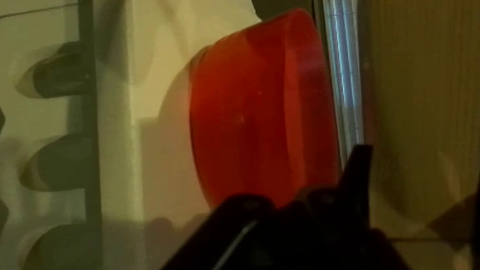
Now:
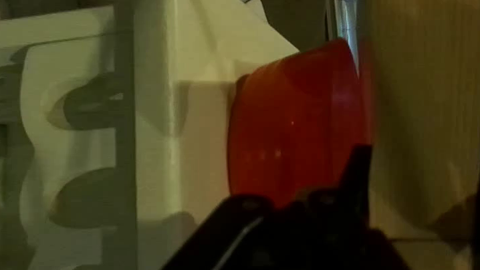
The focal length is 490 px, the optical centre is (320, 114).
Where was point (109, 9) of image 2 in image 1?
out of view
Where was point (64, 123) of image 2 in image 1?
[33, 92]
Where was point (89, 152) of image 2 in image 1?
[58, 119]
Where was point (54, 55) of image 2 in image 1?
[21, 27]
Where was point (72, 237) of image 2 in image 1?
[43, 200]
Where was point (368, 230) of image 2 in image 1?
on the gripper
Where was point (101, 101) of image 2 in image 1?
[68, 70]
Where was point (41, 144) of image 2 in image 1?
[11, 113]
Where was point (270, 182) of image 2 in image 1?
[232, 145]
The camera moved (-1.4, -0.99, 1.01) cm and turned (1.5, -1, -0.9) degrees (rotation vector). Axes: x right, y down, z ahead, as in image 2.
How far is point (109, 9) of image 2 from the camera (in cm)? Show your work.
In image 1: out of view, so can't triangulate
Depth by eye: about 20.3 cm
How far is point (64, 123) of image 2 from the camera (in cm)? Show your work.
In image 1: (33, 92)
Lens distortion: small
Corrected for the turn = (33, 92) rotated by (-1.5, 1, 0.9) degrees = (45, 101)
Shift in y = 101 - 123 = -22 px
Pixels from centre = 101 - 114 = -13 px
Depth = (focal length * move down - pixels from centre * move ahead) / shift = (490 * (-0.99) - (-13) * 1.01) / (-22) = (-485.1 - (-13.13)) / (-22) = -471.97 / (-22) = 21.5 cm
